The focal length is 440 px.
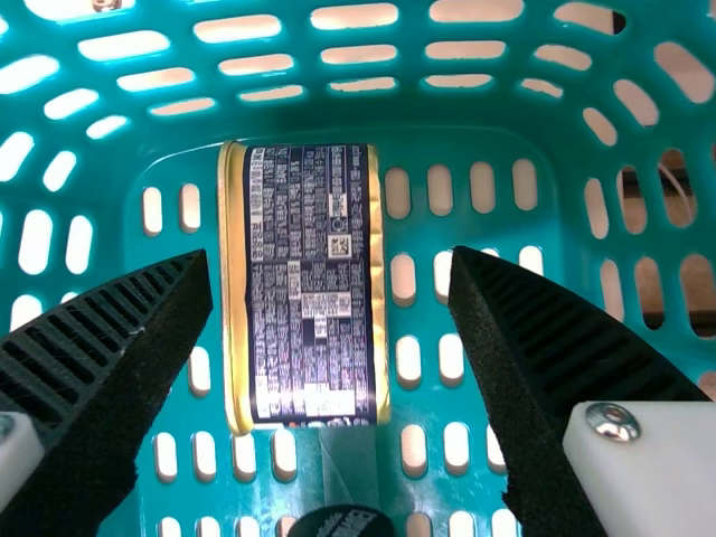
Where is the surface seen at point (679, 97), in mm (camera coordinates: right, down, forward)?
(88, -45, 118)

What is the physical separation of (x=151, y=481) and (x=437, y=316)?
0.148 m

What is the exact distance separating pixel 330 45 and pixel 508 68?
0.200 ft

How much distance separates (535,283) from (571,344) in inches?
0.93

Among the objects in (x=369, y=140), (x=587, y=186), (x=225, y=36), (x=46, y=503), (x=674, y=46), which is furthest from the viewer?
(x=369, y=140)

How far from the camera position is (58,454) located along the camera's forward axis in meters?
0.069

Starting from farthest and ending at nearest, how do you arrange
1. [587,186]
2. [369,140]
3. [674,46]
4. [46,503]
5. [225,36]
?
[369,140]
[587,186]
[225,36]
[674,46]
[46,503]

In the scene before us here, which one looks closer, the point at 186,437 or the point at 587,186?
the point at 587,186

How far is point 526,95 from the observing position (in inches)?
6.35

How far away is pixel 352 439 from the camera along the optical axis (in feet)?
0.614

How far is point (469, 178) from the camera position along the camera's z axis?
0.614 ft

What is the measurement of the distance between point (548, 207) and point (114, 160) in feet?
0.612

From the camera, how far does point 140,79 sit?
151 millimetres

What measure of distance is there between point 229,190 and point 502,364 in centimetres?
9.6

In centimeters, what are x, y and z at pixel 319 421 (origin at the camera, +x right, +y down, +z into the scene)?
(-1.2, 5.1, 13.8)

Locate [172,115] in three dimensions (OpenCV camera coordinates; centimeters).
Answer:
(-7.4, -5.8, 17.4)

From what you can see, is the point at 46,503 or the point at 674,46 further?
the point at 674,46

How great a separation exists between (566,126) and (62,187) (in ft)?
0.644

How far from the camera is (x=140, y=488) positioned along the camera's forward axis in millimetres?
195

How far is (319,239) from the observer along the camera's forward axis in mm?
137

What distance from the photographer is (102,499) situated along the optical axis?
0.270ft

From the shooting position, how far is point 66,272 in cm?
16.9

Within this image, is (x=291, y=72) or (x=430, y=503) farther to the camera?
(x=430, y=503)
